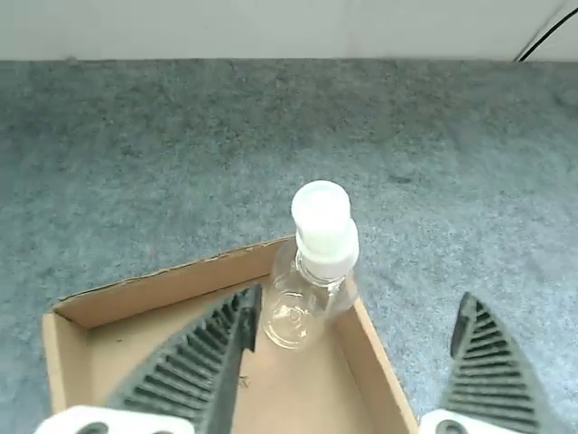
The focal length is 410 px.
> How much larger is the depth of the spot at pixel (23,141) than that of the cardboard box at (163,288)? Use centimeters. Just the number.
6.0
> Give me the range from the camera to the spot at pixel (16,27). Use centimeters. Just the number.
29.6
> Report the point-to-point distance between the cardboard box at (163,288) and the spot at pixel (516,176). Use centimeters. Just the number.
28.9
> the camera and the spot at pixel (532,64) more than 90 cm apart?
No.
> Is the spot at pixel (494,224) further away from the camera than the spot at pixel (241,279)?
Yes.
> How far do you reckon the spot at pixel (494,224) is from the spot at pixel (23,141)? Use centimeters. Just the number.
35.1
